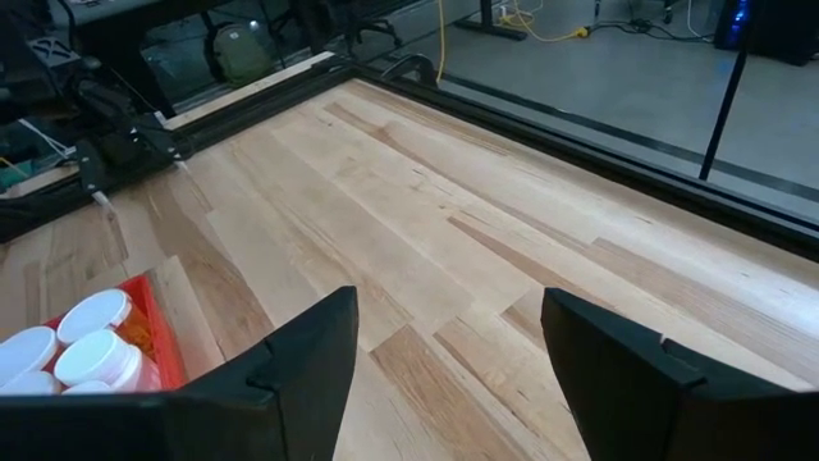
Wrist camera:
**Question:** depth of the pill bottle @ 106,309
Use inches.
**Answer:** Around 11.3 inches.

**Question:** fingertips to the red basket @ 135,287, forward component along the gripper's axis only? Use inches.
**Answer:** Around 7.4 inches.

**Question:** What's the tool-frame vertical offset between the gripper's line and the pill bottle @ 106,309? Use inches.
**Answer:** 3.8 inches down.

**Question:** Align with the pill bottle @ 106,309: left or right?
**Answer:** Left.

**Question:** Looking at the image, how far left or right of the fingertips is the red basket? Use inches.
**Answer:** 9.2 inches left.

